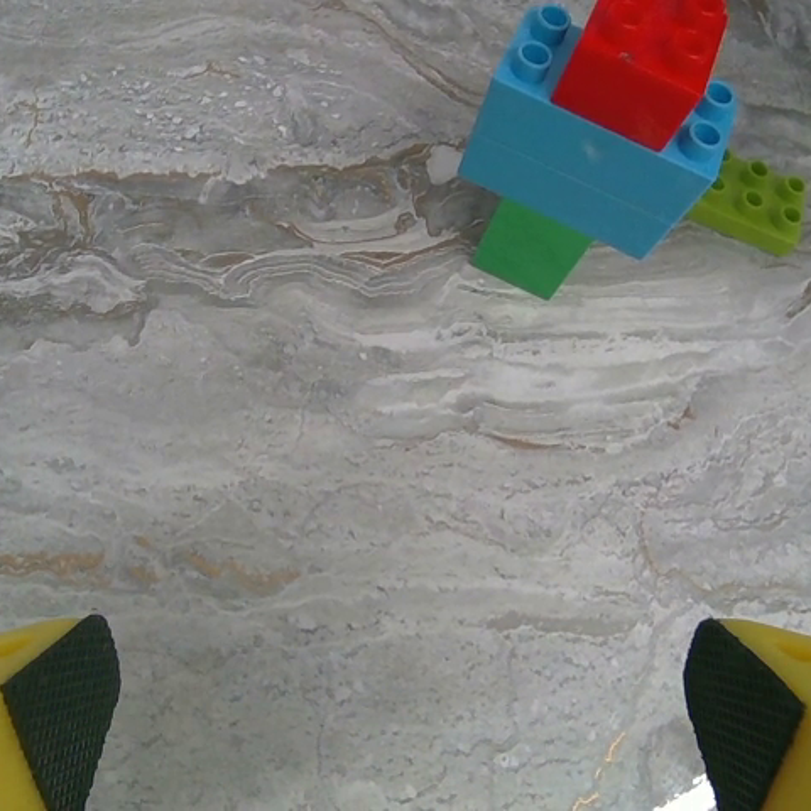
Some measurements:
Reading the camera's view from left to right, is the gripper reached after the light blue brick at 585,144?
No.
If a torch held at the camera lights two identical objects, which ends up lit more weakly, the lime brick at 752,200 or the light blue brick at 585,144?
The lime brick.
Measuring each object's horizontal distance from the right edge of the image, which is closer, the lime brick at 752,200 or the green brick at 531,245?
The lime brick.
